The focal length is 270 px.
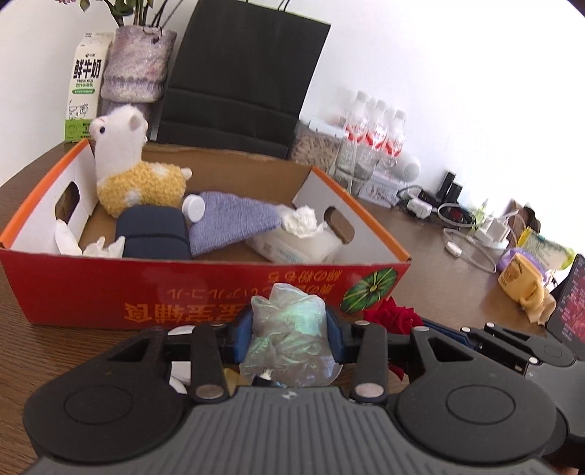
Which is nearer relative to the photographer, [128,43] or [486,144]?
[128,43]

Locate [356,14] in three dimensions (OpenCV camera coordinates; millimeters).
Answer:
(152, -532, 448)

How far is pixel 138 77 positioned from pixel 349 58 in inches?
17.96

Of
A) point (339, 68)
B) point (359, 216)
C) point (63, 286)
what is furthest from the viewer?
point (339, 68)

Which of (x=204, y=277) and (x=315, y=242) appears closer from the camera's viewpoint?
(x=204, y=277)

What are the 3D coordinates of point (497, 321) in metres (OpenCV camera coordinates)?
(0.339, 0.126, 0.340)

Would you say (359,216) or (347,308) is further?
(359,216)

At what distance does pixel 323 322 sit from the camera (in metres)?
0.133

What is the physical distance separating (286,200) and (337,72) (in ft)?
1.201

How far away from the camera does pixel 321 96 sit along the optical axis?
1.851 feet

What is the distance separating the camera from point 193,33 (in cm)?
34.9

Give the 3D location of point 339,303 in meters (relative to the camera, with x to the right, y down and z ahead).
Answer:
(0.042, 0.050, 0.229)

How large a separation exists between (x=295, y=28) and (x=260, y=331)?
49.9 centimetres

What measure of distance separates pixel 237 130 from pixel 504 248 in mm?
876

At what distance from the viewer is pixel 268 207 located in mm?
279

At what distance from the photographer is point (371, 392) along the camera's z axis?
5.8 centimetres

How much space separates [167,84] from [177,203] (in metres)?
0.318

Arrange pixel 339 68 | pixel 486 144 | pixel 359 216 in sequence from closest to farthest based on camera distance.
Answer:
pixel 359 216
pixel 339 68
pixel 486 144

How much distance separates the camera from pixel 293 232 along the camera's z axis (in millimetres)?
253

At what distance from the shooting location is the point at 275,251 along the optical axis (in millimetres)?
269

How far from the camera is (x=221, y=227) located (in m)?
0.270

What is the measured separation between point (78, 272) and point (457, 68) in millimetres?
914

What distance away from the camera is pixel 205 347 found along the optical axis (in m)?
0.081
